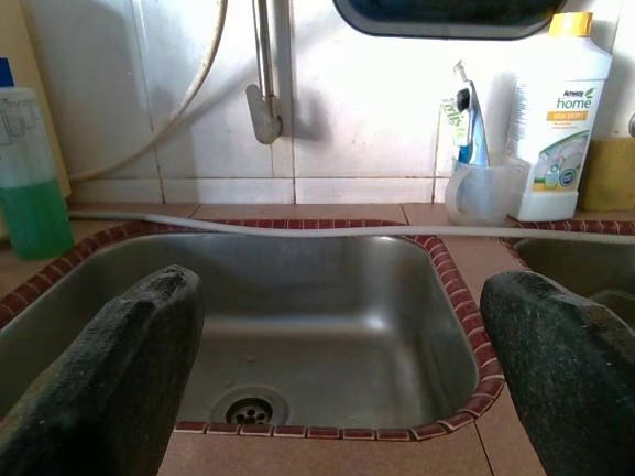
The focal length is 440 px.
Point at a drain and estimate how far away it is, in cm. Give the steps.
Pixel: (248, 410)
Edge pixels: (227, 410), (272, 410)
Size in pixels = 272 - 227 = 45 px
Real size ≈ 5.0 cm
Depth = focal length × real size / size in pixels = 440 × 5.0 / 45 = 48.9 cm
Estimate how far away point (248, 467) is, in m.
0.224
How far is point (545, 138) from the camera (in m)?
0.478
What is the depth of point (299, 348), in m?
0.562
